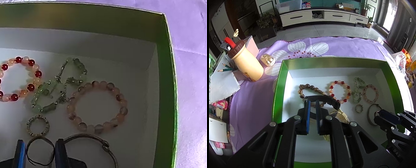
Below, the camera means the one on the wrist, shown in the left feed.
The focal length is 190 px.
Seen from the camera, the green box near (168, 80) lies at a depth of 13.2 cm.
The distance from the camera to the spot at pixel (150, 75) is 19.9 cm.
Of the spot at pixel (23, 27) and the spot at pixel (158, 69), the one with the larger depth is the spot at pixel (23, 27).
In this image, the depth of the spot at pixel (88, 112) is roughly 18.1 cm.
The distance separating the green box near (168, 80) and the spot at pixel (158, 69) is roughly 3.7 cm.
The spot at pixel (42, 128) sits 17.0 cm from the camera.
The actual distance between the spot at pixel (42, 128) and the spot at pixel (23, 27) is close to 11.3 cm.
